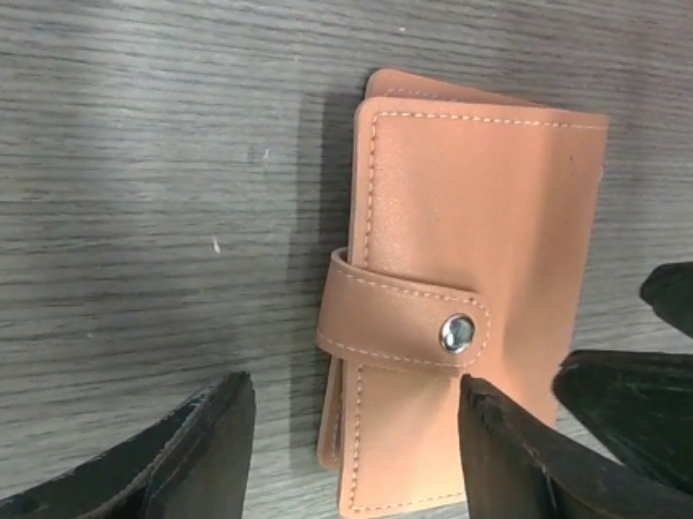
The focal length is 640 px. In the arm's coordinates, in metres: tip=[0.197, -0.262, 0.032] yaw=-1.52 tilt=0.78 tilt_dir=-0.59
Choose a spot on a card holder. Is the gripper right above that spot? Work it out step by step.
Card holder: at (455, 279)
Spot straight below the gripper: (348, 388)
Offset right in the image ~ 0.026 m
Offset up in the image ~ 0.025 m
Image right, in the arm's axes = (cos(yaw), sin(yaw)) = (cos(-1.52), sin(-1.52)) = (0.051, -0.999)
Image up, in the arm's axes = (-sin(yaw), cos(yaw)) = (0.999, 0.051)
Move = offset right * image right + offset up * image up = 0.026 * (0.051, -0.999) + 0.025 * (0.999, 0.051) = (0.026, -0.025) m
Goal = tip + move = (0.197, -0.262) + (0.026, -0.025) = (0.223, -0.287) m
Distance to move = sqrt(0.026**2 + (-0.025)**2) = 0.036 m
Lined up (within 0.02 m)? 0.036 >= 0.02, so no
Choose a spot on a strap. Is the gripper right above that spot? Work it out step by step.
Strap: at (383, 320)
Spot straight below the gripper: (348, 388)
Offset right in the image ~ 0.007 m
Offset up in the image ~ 0.017 m
Image right, in the arm's axes = (cos(yaw), sin(yaw)) = (cos(-1.52), sin(-1.52)) = (0.051, -0.999)
Image up, in the arm's axes = (-sin(yaw), cos(yaw)) = (0.999, 0.051)
Move = offset right * image right + offset up * image up = 0.007 * (0.051, -0.999) + 0.017 * (0.999, 0.051) = (0.017, -0.006) m
Goal = tip + move = (0.197, -0.262) + (0.017, -0.006) = (0.214, -0.268) m
Distance to move = sqrt(0.017**2 + (-0.006)**2) = 0.018 m
Lined up (within 0.02 m)? 0.018 < 0.02, so yes
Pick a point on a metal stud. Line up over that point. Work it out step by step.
Metal stud: at (458, 328)
Spot straight below the gripper: (348, 388)
Offset right in the image ~ 0.026 m
Offset up in the image ~ 0.013 m
Image right, in the arm's axes = (cos(yaw), sin(yaw)) = (cos(-1.52), sin(-1.52)) = (0.051, -0.999)
Image up, in the arm's axes = (-sin(yaw), cos(yaw)) = (0.999, 0.051)
Move = offset right * image right + offset up * image up = 0.026 * (0.051, -0.999) + 0.013 * (0.999, 0.051) = (0.014, -0.025) m
Goal = tip + move = (0.197, -0.262) + (0.014, -0.025) = (0.211, -0.287) m
Distance to move = sqrt(0.014**2 + (-0.025)**2) = 0.029 m
Lined up before moving (within 0.02 m)? 0.029 >= 0.02, so no
